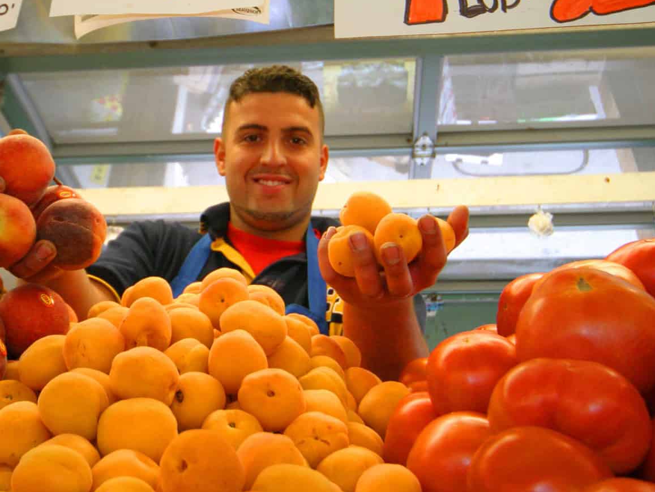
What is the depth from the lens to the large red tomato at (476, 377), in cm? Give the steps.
Opposite edges: (427, 363), (516, 362)
Real size across the line of sight ≈ 9.5 cm
Apparent size = √((516 - 427)² + (363 - 362)²) = 89 px
Focal length ≈ 710 px
Distance from the camera = focal length × real size / apparent size = 710 × 9.5 / 89 = 75.8 cm
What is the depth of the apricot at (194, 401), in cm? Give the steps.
Opposite edges: (197, 371), (197, 428)
Real size across the line of sight ≈ 6.2 cm
Apparent size = 428 - 371 = 57 px
Distance from the camera = focal length × real size / apparent size = 710 × 6.2 / 57 = 77.2 cm
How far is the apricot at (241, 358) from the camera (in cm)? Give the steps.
Opposite edges: (213, 377), (255, 340)
Real size across the line of sight ≈ 6.4 cm
Apparent size = √((255 - 213)² + (377 - 340)²) = 56 px
Distance from the camera = focal length × real size / apparent size = 710 × 6.4 / 56 = 81.1 cm
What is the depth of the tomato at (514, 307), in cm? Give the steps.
Opposite edges: (536, 272), (502, 336)
Real size across the line of sight ≈ 9.0 cm
Apparent size = √((536 - 502)² + (336 - 272)²) = 72 px
Distance from the camera = focal length × real size / apparent size = 710 × 9.0 / 72 = 88.8 cm
